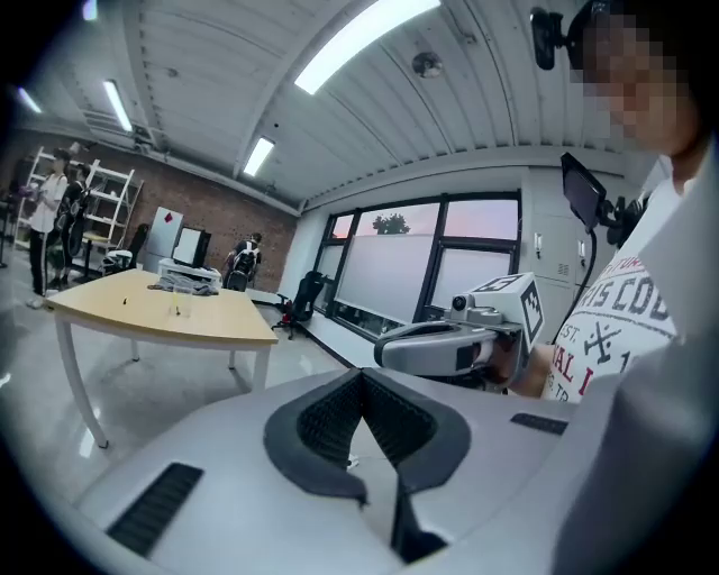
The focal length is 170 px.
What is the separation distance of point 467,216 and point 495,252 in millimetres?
621

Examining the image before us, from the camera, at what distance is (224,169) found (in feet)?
9.23

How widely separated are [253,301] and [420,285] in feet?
13.33

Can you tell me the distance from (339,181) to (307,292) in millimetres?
2236

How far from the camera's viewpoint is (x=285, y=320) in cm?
327.3

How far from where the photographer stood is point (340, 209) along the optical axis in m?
3.64

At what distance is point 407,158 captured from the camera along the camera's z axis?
2020mm

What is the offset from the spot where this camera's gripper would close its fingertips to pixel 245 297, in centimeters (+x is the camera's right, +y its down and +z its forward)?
(-99.3, 1.2, 116.8)

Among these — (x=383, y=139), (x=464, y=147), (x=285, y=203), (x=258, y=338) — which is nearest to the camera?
(x=258, y=338)

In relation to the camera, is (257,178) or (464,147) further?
(257,178)

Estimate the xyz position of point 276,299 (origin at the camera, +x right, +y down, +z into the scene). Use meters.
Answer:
(-2.359, 0.279, 4.443)

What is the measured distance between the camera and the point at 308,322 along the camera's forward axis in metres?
3.21

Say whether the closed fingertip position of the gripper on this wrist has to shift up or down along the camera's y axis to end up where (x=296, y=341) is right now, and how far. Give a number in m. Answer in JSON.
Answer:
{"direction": "down", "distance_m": 0.824}

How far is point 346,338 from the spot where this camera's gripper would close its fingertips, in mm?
2596

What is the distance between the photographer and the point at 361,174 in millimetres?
2631

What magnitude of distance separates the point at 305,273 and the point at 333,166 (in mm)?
2342

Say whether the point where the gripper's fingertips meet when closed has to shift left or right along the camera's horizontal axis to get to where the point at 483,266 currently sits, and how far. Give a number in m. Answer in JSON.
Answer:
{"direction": "right", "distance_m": 1.400}

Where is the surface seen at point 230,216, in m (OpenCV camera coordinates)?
(-3.139, -1.763, 3.305)

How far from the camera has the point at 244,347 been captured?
25.24 inches

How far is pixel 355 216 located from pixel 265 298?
10.356 feet

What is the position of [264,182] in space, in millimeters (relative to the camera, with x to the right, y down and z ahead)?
(-2338, -2585, 3374)

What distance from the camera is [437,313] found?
1.92 metres

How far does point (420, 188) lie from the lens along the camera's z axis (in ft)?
7.22

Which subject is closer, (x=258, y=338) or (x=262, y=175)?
(x=258, y=338)

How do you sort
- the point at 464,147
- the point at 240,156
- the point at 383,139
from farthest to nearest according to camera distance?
the point at 240,156, the point at 383,139, the point at 464,147

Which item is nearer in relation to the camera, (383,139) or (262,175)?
(383,139)

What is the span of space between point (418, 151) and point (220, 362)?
3.41 metres
